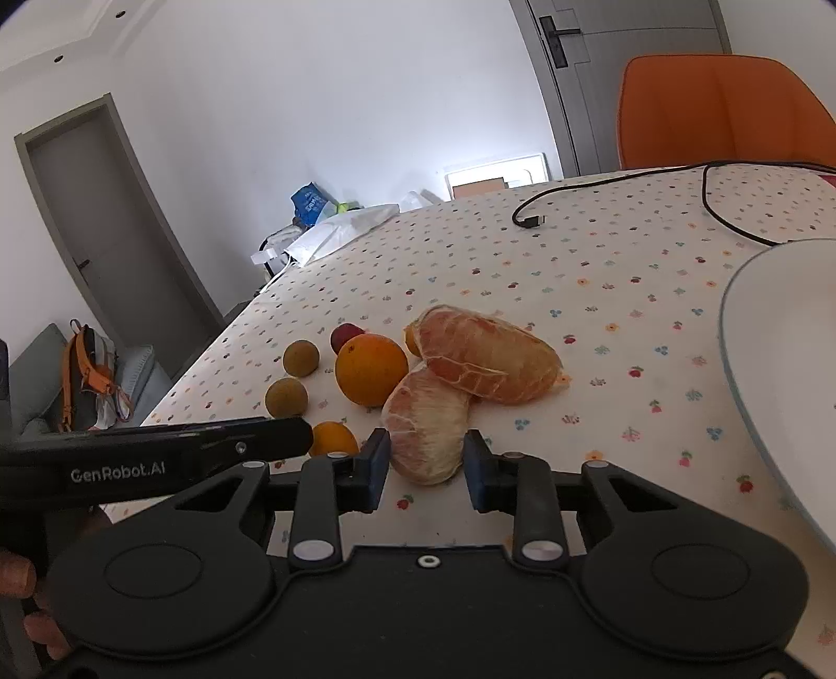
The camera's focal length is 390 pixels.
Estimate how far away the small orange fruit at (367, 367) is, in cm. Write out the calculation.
Physical size ≈ 4.0 cm
Opposite edges: (346, 396), (390, 339)
Size in the image = sqrt((390 - 346)^2 + (396 - 339)^2) = 72 px
Depth = focal length * physical size / size in the image = 390 * 4.0 / 72 = 21.7 cm
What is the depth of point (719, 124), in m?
0.454
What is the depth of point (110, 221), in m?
1.821
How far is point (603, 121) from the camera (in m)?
1.285
